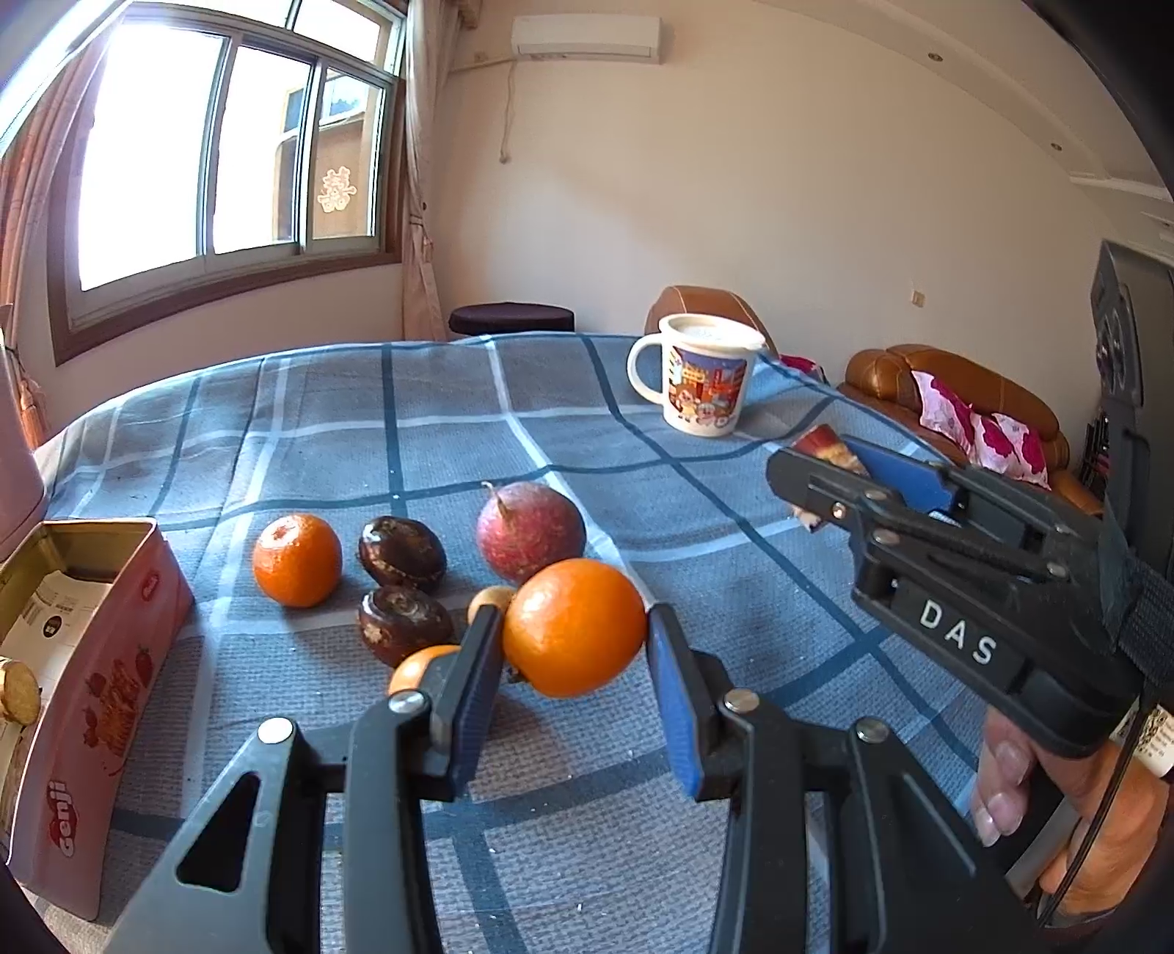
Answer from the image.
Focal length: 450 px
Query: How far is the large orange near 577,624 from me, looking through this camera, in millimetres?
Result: 104 mm.
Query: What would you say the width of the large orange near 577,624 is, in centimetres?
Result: 3.6 cm.
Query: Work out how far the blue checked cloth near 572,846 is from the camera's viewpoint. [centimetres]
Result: 11.1 cm.
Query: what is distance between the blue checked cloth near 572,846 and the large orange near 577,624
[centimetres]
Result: 8.0 cm.
